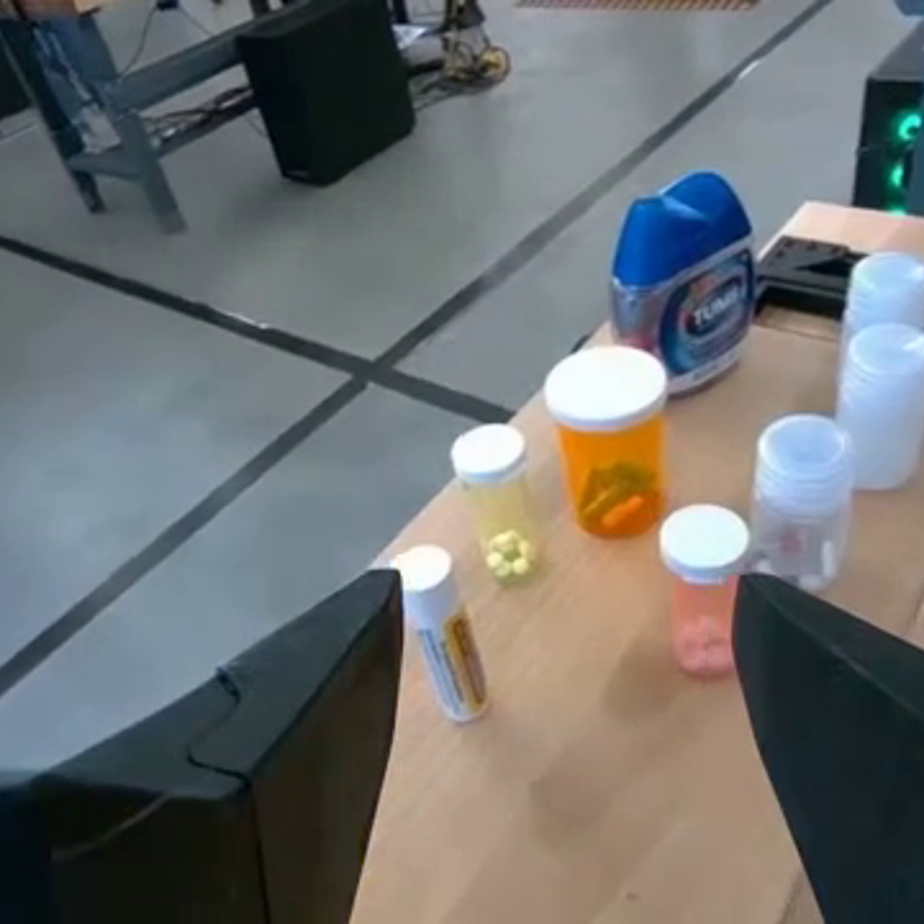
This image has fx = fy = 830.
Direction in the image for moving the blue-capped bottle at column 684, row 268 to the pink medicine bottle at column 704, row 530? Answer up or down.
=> down
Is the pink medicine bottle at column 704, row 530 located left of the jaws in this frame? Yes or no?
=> No
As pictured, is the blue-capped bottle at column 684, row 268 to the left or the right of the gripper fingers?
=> right
